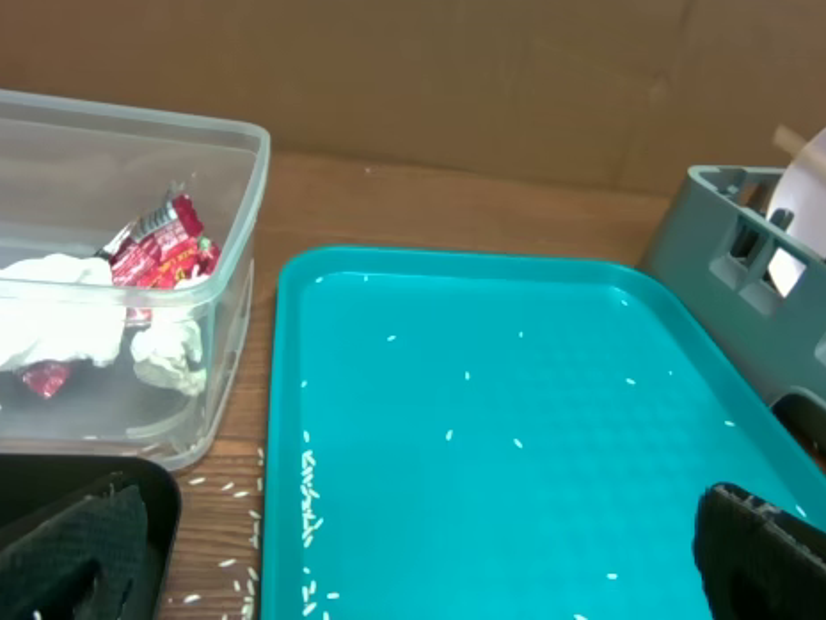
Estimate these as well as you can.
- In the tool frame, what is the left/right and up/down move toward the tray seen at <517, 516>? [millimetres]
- Right: 47 millimetres / down: 145 millimetres
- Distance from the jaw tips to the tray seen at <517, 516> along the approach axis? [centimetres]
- Around 13.6 centimetres
